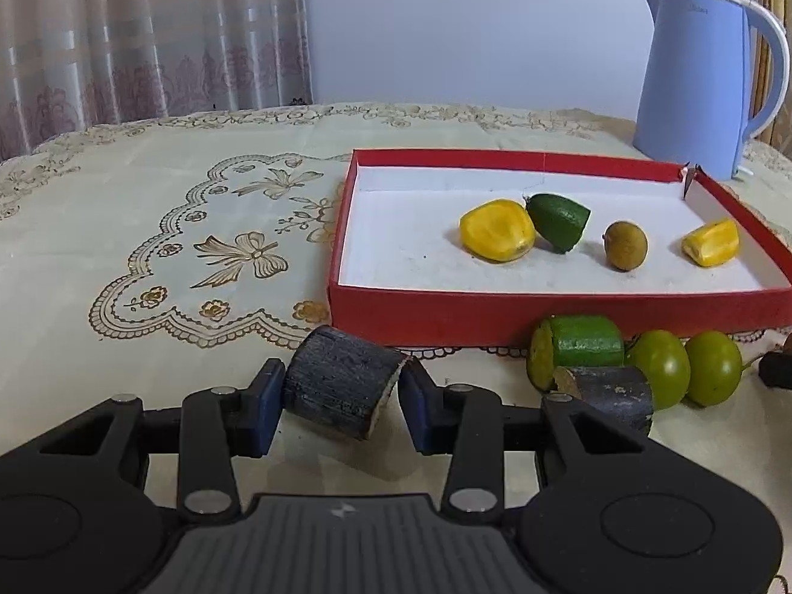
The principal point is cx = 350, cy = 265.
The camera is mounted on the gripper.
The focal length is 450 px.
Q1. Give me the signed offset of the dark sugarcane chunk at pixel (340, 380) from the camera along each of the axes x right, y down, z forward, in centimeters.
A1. [0.0, 3.6, 13.2]

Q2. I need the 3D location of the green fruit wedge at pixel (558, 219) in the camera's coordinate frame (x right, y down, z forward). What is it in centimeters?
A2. [13.3, -2.4, 25.4]

